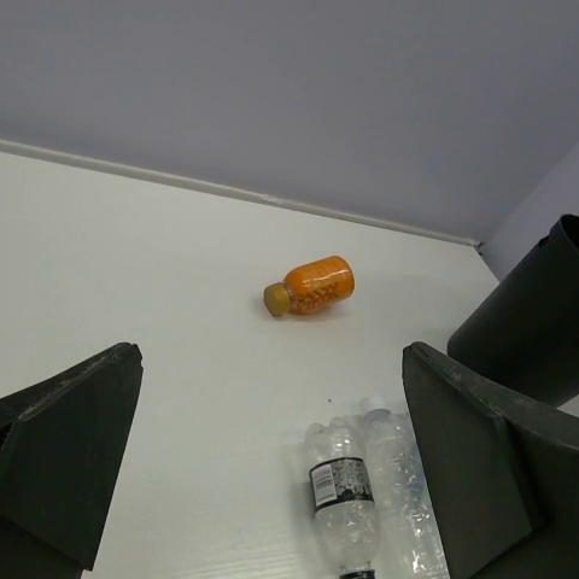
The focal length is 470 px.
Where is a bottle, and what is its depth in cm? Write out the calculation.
Position in the image: (344, 509)
Edges: (315, 506), (372, 494)
Apparent span = √((372 - 315)² + (506 - 494)²) = 58 px
Actual span ≈ 5.3 cm
Depth = focal length · actual span / apparent span = 470 · 5.3 / 58 = 42.9 cm
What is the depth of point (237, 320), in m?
0.58
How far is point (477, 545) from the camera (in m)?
0.09
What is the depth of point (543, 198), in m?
0.97
